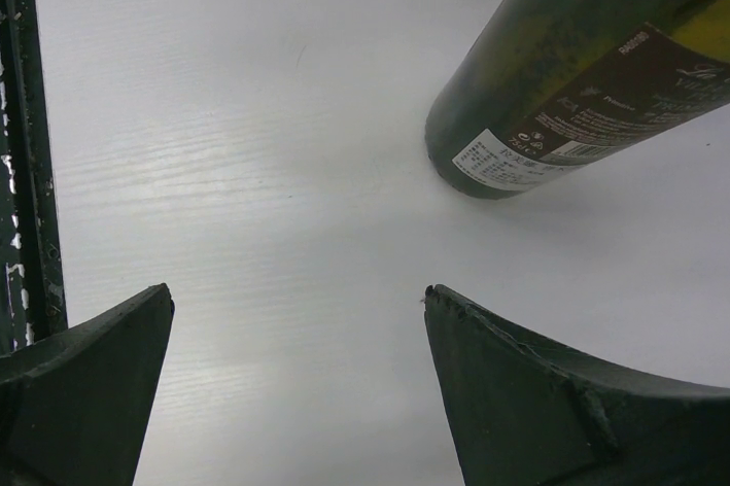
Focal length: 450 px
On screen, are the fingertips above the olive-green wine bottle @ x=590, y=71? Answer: no
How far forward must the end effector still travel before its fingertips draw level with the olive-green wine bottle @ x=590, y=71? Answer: 3.2 cm
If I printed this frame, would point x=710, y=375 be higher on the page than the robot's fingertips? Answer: no
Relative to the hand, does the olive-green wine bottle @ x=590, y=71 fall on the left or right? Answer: right
